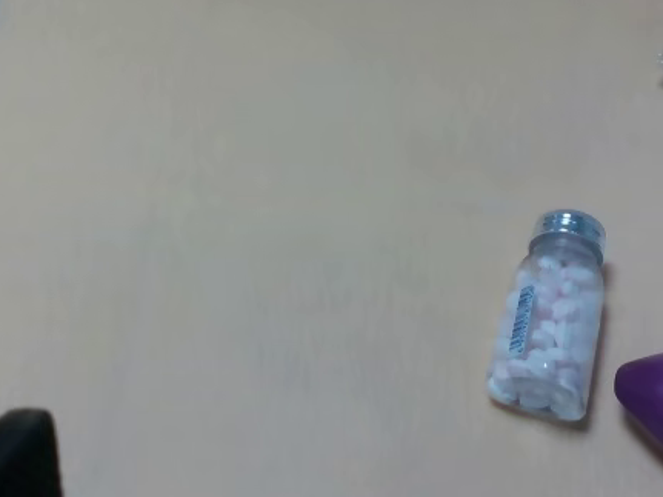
Prompt: Is pixel (217,19) farther from the camera than pixel (177,191), or is it the other way around?
Response: pixel (217,19)

Prompt: Estimate the camera's range to pixel (183,102).
Response: 50.8 cm

Prompt: Tell me how far into the scene pixel (48,51) sits, measured from the camera.
Response: 53.3 cm

Prompt: How far apart, point to point, are pixel (48,51) and pixel (366,283)?
Response: 23.8 cm

Prompt: What's the depth to pixel (308,311)?
Response: 42.9 cm

Prompt: Depth of pixel (366,283) from the viewer?
Response: 43.8 cm

Prompt: How much distance separates the camera from pixel (534,276)?
Response: 39.8 cm

